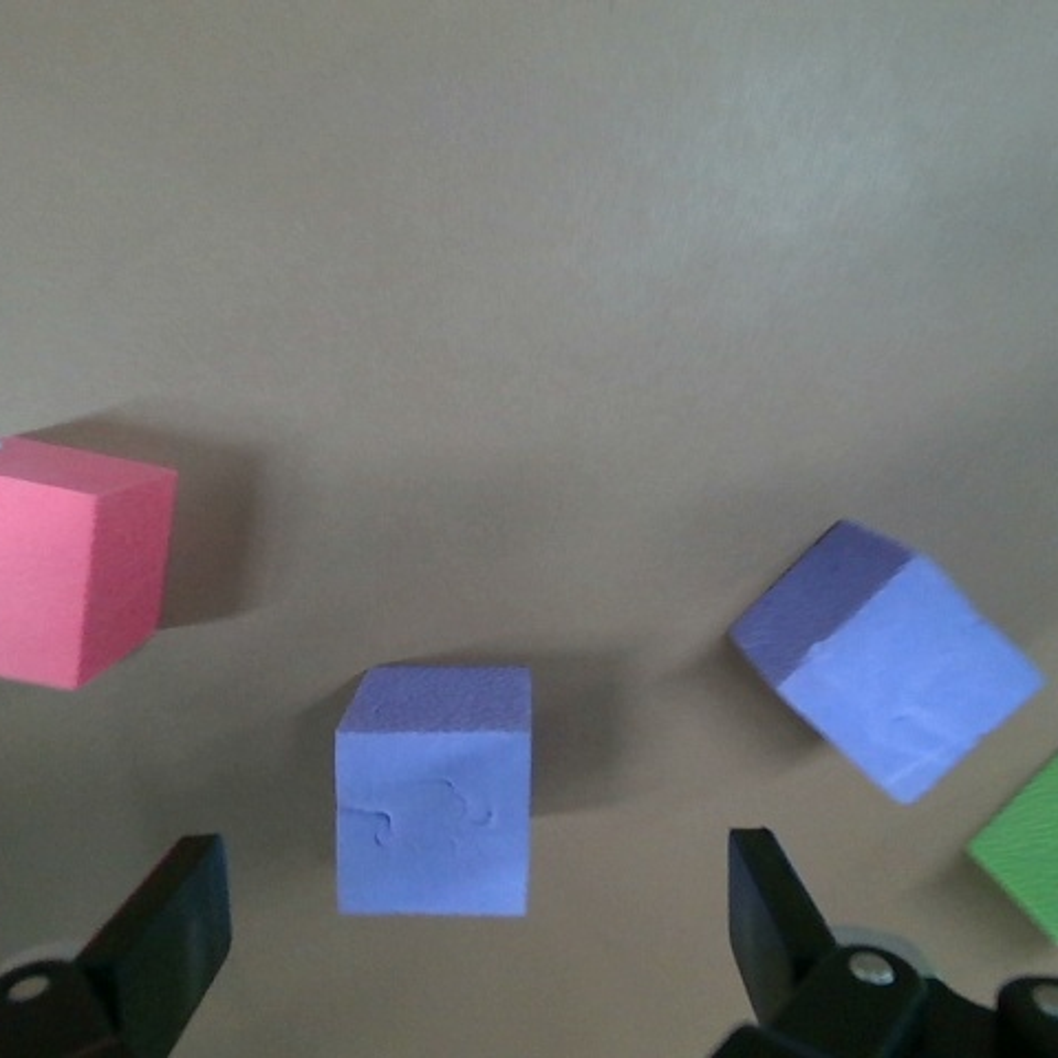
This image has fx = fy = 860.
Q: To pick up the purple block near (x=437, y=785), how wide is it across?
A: 58 mm
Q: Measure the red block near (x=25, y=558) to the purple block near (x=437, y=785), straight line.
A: 134 mm
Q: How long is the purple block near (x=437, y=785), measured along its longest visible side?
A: 82 mm
